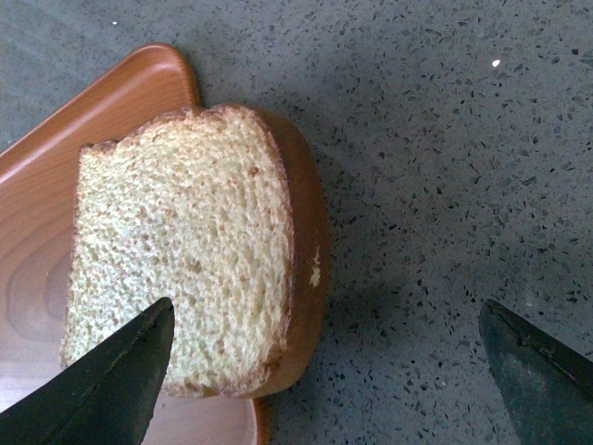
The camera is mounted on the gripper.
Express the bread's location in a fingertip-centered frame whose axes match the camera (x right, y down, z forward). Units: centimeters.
-4.3, -2.9, 3.4
